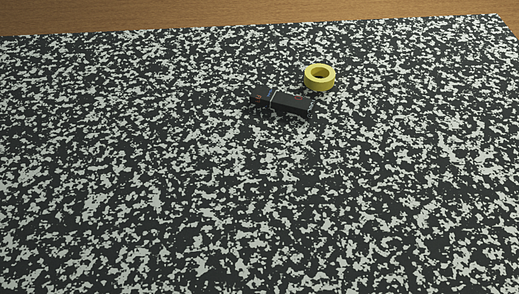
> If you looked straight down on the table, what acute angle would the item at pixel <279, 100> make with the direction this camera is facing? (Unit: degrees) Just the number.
70
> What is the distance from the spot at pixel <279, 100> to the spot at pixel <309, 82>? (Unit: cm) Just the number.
7
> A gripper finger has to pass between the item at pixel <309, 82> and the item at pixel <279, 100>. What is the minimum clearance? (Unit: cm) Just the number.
4
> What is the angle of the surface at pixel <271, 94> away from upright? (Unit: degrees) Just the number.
90
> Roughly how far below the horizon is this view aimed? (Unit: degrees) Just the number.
46
